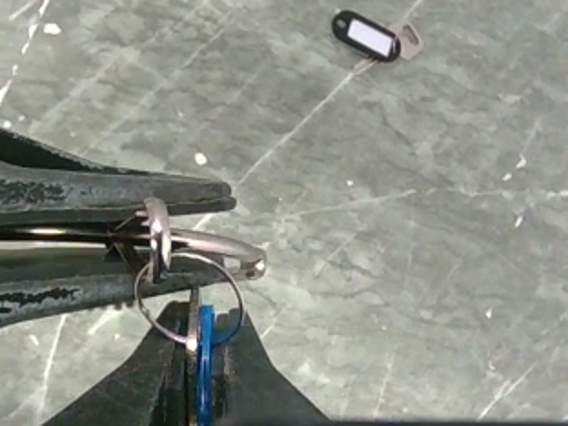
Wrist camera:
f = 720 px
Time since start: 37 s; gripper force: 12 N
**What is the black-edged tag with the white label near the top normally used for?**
It is normally used to label a key so people know what it opens.

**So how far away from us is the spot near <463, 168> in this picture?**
approximately 0.489 metres

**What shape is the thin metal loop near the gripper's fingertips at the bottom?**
It is a round ring.

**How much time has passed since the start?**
37 s

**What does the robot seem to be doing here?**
Handling a key ring on a metal hook

